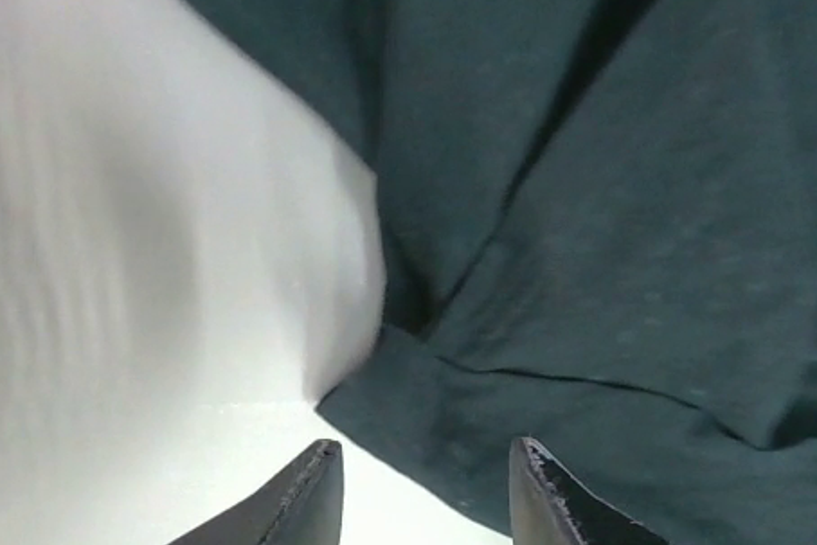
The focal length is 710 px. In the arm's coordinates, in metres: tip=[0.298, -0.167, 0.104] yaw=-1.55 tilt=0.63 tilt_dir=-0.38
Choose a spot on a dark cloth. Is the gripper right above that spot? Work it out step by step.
Dark cloth: pixel (681, 166)
Going straight down, the gripper lands at: (361, 359)
Offset right in the image ≈ 0.085 m
Offset up in the image ≈ 0.057 m
Image right, in the arm's axes = (cos(yaw), sin(yaw)) = (cos(-1.55), sin(-1.55)) = (0.021, -1.000)
Image up, in the arm's axes = (-sin(yaw), cos(yaw)) = (1.000, 0.021)
Move = offset right · image right + offset up · image up = 0.085 · (0.021, -1.000) + 0.057 · (1.000, 0.021) = (0.059, -0.084) m
Target = tip + move = (0.298, -0.167) + (0.059, -0.084) = (0.357, -0.251) m
Distance to move = √(0.059² + (-0.084)²) = 0.103 m
Lined up (within 0.02 m)? 0.103 ≥ 0.02, so no
